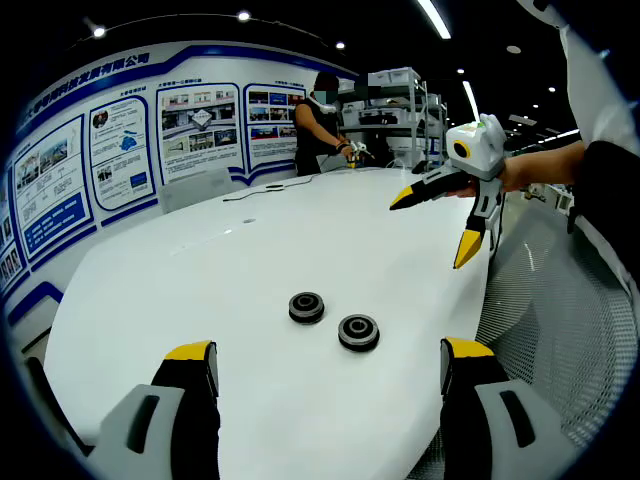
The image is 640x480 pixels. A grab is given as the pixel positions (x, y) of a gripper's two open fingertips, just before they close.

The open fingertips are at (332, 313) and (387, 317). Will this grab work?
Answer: No

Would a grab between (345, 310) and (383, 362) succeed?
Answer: Yes

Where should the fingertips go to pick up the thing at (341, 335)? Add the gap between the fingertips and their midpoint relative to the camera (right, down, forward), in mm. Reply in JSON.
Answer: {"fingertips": [[328, 334], [388, 337]], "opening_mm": 65, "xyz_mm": [35, 99, 213]}

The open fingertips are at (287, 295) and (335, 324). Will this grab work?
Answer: Yes

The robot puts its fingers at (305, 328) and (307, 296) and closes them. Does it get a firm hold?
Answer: Yes

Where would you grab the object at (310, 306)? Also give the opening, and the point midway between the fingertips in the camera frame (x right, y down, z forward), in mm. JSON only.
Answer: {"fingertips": [[281, 314], [332, 307]], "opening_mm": 64, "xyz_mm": [-24, 82, 254]}

